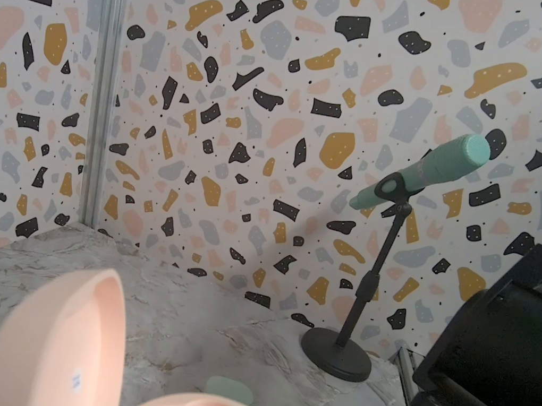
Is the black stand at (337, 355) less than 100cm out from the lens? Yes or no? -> Yes
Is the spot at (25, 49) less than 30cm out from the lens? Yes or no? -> No
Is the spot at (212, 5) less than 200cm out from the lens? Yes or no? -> Yes
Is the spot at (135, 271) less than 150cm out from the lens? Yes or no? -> Yes
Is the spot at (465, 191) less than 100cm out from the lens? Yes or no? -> Yes
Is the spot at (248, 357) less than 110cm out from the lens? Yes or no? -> Yes
